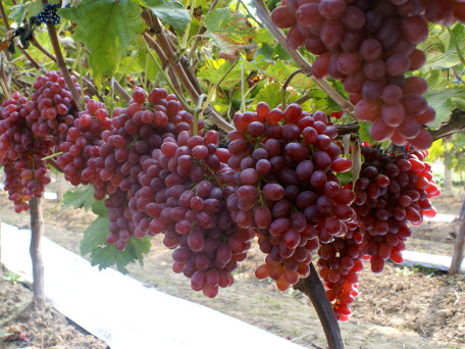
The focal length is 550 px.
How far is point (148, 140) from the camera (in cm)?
84.9
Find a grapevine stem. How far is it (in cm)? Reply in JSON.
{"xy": [61, 58], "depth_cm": 103.7}
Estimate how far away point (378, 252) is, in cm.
86.2
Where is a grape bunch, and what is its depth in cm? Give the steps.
Location: (289, 186)
Edge pixels: (278, 108), (297, 282)
Apparent size = sqrt((297 - 278)**2 + (282 - 108)**2) = 175 px
Real size ~ 21.4 cm
Distance from the camera = focal length * real size / apparent size = 550 * 21.4 / 175 = 67.3 cm
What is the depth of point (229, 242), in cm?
73.1
